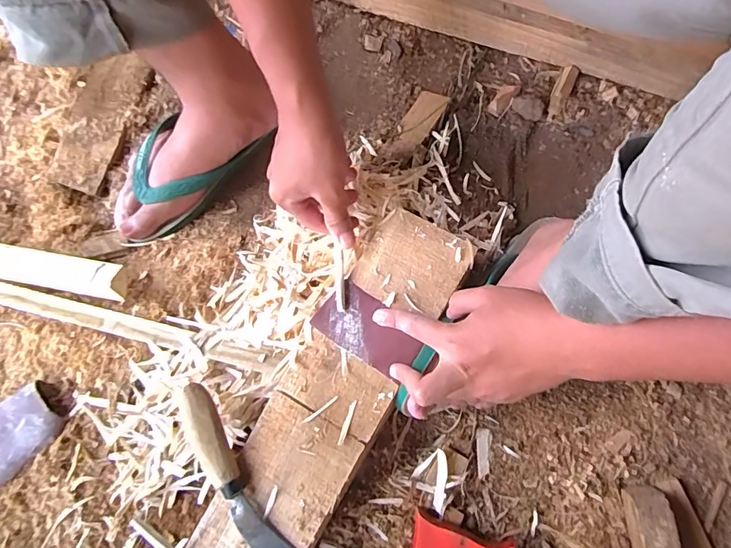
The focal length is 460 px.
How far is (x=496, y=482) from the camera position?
0.427 metres

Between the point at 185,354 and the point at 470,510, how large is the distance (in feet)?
0.999

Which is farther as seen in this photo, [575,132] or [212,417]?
[575,132]

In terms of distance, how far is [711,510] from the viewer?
1.293ft

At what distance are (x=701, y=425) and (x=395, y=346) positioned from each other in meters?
0.303

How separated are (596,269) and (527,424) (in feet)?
0.823

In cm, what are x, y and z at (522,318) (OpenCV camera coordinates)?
(11.7, 3.3, 33.4)

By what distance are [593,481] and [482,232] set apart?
0.864 ft

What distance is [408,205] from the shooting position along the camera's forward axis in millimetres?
471

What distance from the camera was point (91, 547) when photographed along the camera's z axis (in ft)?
1.449

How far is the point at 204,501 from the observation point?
44.5 cm

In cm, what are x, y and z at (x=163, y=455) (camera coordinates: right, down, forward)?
(-18.6, 16.9, 44.4)

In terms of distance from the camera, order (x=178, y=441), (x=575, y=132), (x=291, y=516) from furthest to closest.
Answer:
(x=575, y=132) > (x=178, y=441) > (x=291, y=516)

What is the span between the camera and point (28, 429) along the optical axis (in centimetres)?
45.6

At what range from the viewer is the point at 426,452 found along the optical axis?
0.436 m

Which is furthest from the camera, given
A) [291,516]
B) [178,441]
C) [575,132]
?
[575,132]

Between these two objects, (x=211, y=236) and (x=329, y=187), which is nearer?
(x=329, y=187)

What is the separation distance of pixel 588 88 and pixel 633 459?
39.5cm

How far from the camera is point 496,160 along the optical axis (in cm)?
51.2

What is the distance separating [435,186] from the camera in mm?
481

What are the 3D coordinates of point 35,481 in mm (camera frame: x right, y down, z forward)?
(-307, 194, 454)

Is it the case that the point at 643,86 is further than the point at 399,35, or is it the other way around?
the point at 399,35

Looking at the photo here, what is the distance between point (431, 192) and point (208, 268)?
0.819 ft
